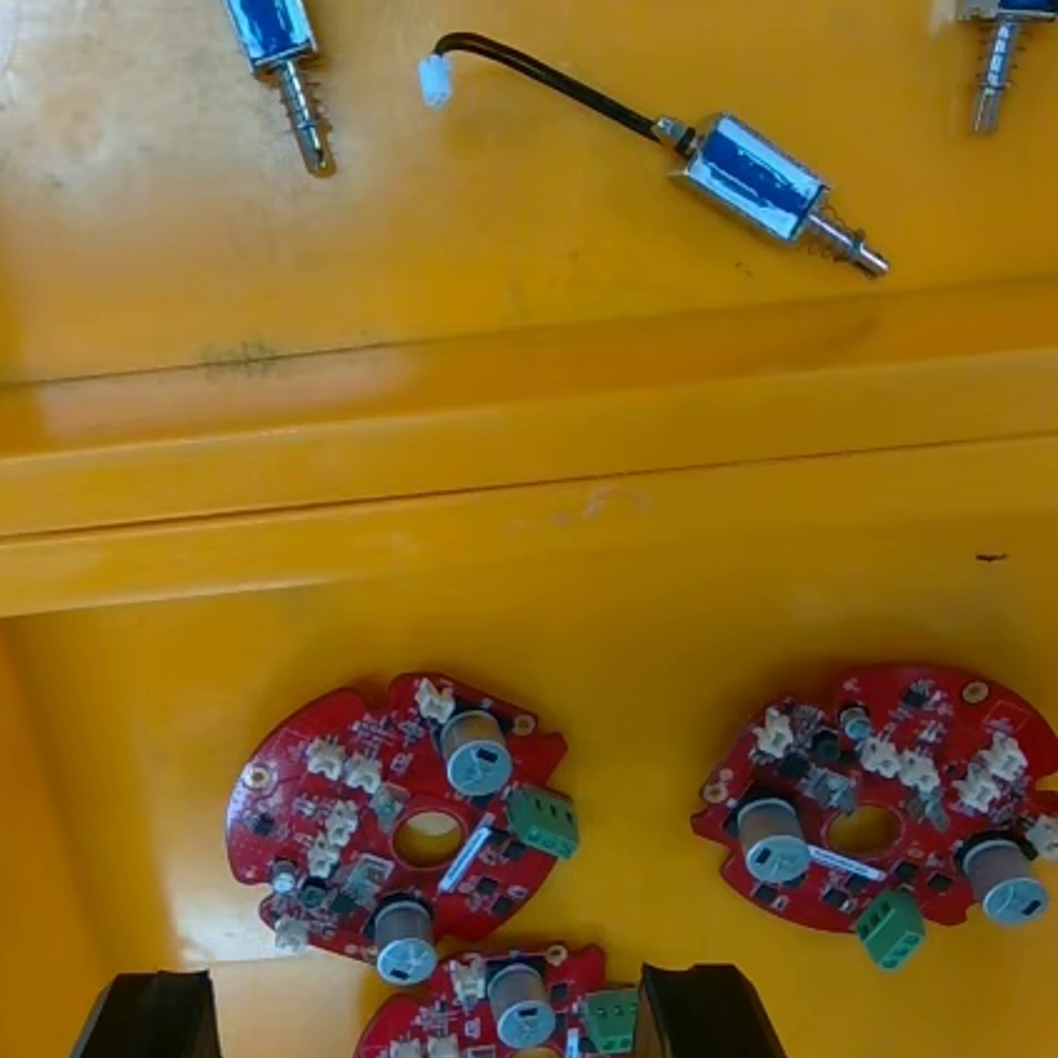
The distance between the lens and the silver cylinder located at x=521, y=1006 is 261 millimeters.
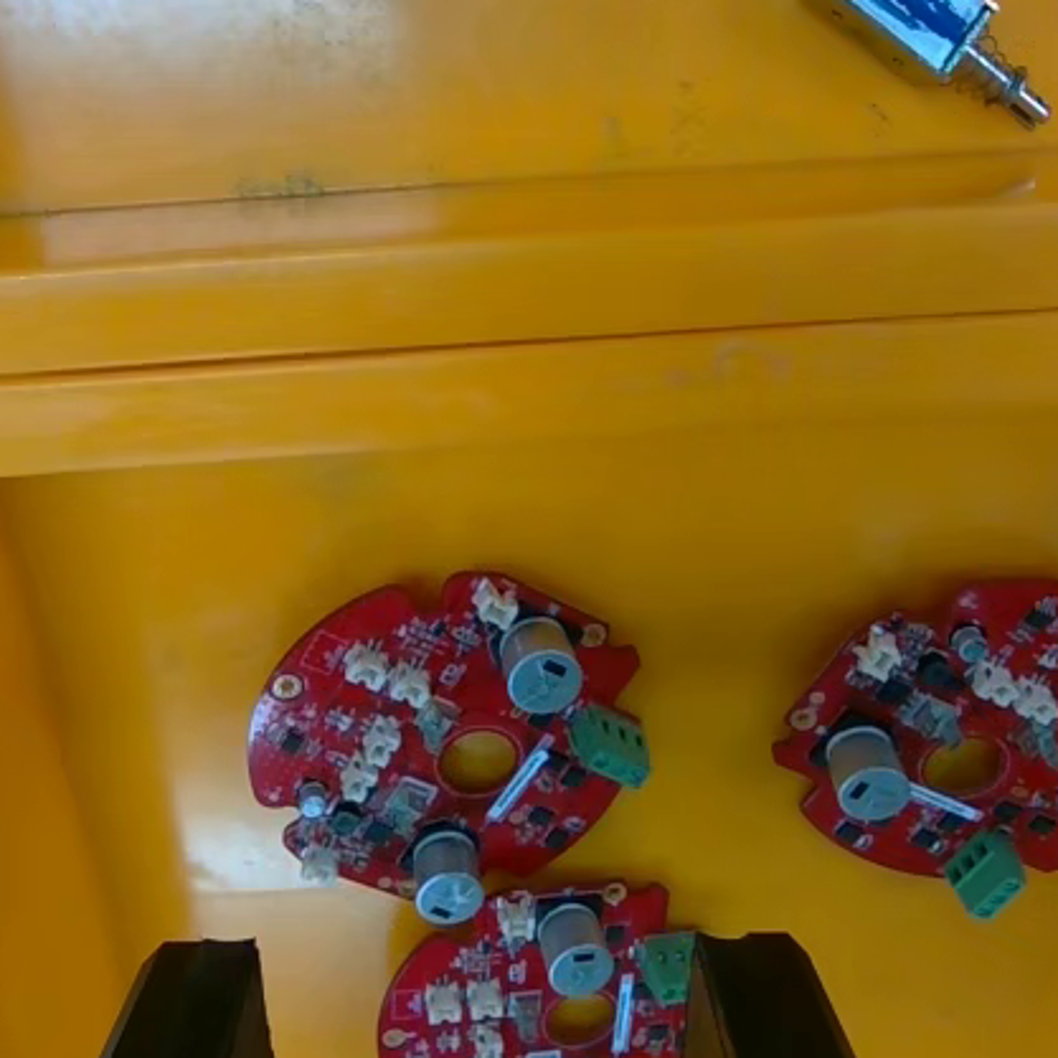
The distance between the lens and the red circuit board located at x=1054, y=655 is 222 millimeters.
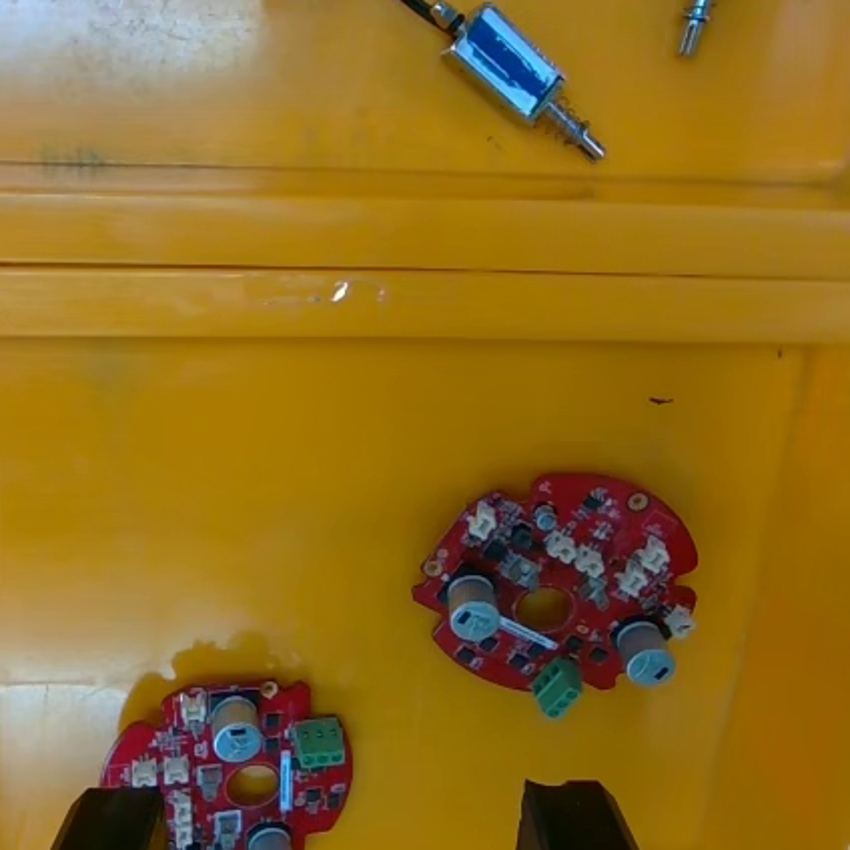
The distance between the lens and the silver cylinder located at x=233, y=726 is 260 millimeters.
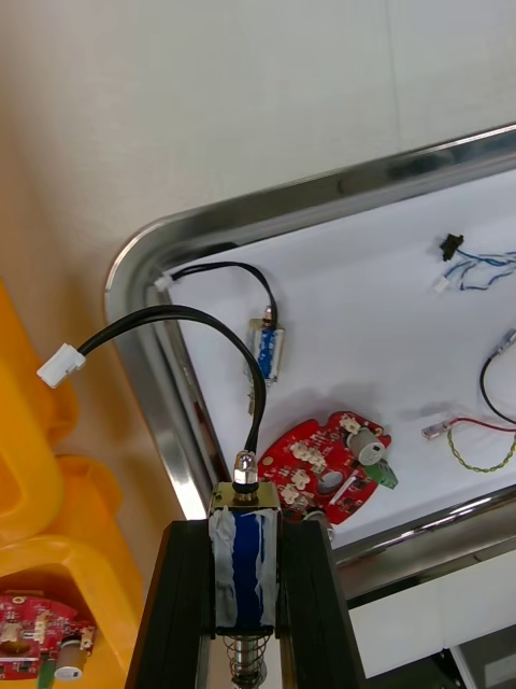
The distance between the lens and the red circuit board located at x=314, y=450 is 235 millimeters.
